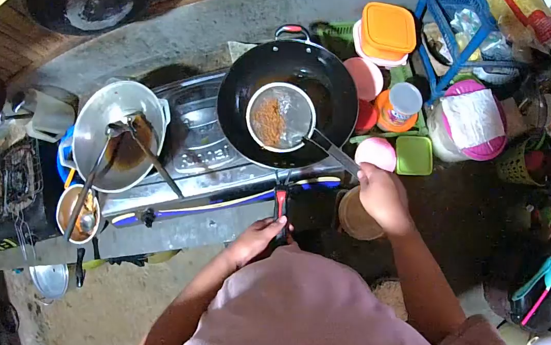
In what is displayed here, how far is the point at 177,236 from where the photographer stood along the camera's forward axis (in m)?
0.91

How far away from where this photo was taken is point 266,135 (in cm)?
71.1

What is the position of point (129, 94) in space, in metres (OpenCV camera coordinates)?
(-0.383, -0.218, 0.762)

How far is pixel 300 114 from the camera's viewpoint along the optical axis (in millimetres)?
692

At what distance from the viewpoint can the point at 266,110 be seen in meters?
0.71

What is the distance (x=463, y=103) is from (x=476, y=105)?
41 millimetres

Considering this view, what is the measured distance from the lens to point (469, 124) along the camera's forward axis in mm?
678

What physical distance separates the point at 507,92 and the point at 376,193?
29.18 inches

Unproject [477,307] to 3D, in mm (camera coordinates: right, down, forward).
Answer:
(664, 409, 799)

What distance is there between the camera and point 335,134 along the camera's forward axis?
27.00 inches

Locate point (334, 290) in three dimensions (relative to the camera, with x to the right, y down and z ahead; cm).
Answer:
(7.8, 15.2, 38.7)

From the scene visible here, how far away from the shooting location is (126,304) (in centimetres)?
155.4

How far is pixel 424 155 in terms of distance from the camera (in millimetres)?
822

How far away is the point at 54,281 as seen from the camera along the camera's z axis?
4.679 feet

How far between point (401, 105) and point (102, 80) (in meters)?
0.94
